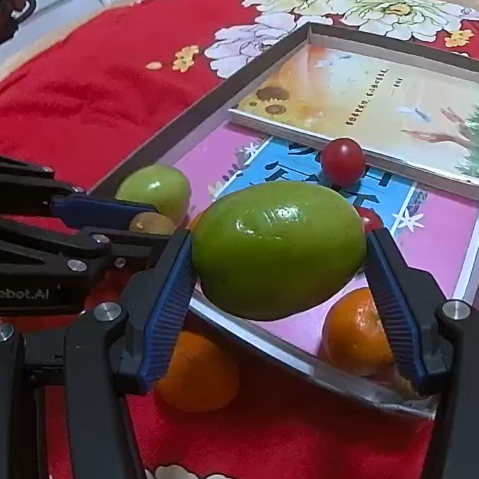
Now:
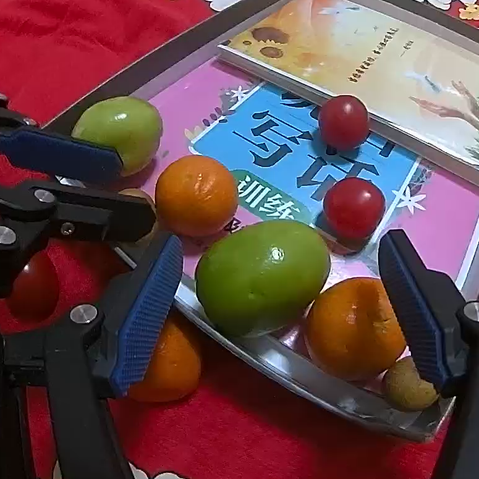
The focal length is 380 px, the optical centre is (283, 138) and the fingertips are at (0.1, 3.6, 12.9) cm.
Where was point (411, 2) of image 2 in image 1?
[398, 41]
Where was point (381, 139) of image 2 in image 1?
[379, 171]
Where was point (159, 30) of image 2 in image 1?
[174, 102]
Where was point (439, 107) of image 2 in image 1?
[429, 135]
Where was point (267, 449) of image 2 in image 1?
[301, 445]
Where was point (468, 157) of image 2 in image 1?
[459, 174]
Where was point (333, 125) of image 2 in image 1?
[333, 164]
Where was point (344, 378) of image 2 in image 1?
[358, 374]
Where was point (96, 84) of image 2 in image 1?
[125, 155]
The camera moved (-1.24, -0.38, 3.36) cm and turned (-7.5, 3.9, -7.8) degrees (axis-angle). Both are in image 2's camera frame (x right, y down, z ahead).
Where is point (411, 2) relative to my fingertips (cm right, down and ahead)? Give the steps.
Match in image 1: (398, 41)
Lens distortion: too large to triangulate
Depth by eye: about 31.4 cm
Right of the camera: about 11.6 cm
Down from the camera: about -12.4 cm
Offset = (right, down, depth) - fingertips = (11.6, -12.4, 31.4) - (0.1, 3.6, 12.9) = (11.5, -16.0, 18.5) cm
If I closed now, would that point be between the fingertips? no
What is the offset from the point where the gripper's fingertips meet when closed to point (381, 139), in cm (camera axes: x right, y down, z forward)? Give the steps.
Match in image 1: (379, 171)
Lens distortion: small
With the camera's turn undone = (379, 171) rotated by (7.5, -3.9, 7.8) degrees = (350, 132)
Parallax in x = 350 - 381 = -31 px
Pixels from centre = 350 - 283 = 67 px
Depth = (focal length * move right - pixels from centre * move ahead) / parallax = (380 * (-1.24) - 67 * 3.36) / (-31) = (-471.2 - 225.12) / (-31) = -696.32 / (-31) = 22.5 cm
Right of the camera = (x - centre x) * depth / focal length = (381 - 283) * 22.5 / 380 = 5.8 cm
Down from the camera = (y - centre y) * depth / focal length = (139 - 138) * 22.5 / 380 = 0.1 cm
Offset = (right, down, depth) - fingertips = (5.8, 0.1, 22.5) - (0.1, 3.6, 12.9) = (5.7, -3.5, 9.6) cm
If I closed now, would that point be between the fingertips? no
